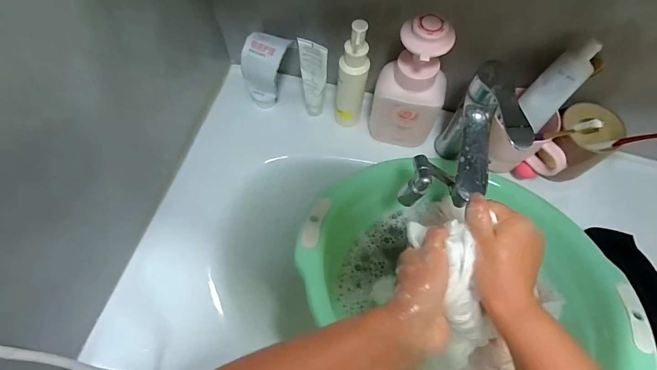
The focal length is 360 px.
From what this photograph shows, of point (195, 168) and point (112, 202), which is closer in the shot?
point (112, 202)

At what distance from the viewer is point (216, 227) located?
537 millimetres

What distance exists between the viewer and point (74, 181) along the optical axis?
1.254 ft

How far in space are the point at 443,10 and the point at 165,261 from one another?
1.816 ft

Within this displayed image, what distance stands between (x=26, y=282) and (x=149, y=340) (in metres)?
0.153

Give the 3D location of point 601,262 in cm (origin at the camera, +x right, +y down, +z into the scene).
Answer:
(33.6, 9.6, 44.1)

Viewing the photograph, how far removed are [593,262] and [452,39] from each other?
324 millimetres

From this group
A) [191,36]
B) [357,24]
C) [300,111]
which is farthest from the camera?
[300,111]

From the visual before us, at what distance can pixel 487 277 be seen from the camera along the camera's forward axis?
299 mm

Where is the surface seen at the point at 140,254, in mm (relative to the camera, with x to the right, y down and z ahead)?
(-252, 93, 477)

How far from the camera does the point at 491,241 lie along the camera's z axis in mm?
303

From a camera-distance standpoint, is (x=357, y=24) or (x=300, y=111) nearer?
(x=357, y=24)

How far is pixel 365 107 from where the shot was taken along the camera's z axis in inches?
22.87

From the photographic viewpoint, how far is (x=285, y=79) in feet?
1.991

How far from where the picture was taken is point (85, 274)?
42.1 cm

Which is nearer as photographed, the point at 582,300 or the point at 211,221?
the point at 582,300

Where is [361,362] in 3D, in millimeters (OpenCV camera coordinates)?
(24, 128, 259)

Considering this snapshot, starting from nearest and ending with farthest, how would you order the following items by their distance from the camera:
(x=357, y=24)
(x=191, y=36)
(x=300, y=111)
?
1. (x=357, y=24)
2. (x=191, y=36)
3. (x=300, y=111)

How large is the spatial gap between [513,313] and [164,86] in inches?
18.34

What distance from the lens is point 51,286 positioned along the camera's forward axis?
14.94 inches

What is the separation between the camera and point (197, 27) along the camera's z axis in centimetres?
51.1

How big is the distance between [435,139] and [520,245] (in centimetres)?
30.4

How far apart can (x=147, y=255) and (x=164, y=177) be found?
0.107 metres
